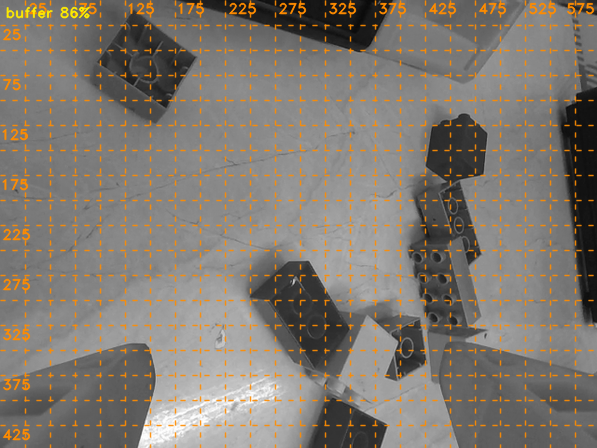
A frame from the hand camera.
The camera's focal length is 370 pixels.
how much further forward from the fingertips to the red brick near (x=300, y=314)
I'd say 8.3 centimeters.
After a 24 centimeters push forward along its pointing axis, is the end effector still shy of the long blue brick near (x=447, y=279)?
No.
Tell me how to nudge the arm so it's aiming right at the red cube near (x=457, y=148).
12.6 centimeters to the right and 0.2 centimeters up, then it's aligned.
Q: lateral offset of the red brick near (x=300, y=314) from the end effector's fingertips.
Something like 0.3 centimeters to the right.
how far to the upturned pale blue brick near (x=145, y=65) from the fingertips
14.5 centimeters.
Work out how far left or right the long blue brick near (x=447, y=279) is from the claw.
10.7 centimeters to the right or so.
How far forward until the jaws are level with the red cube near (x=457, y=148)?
Approximately 20.9 centimeters.
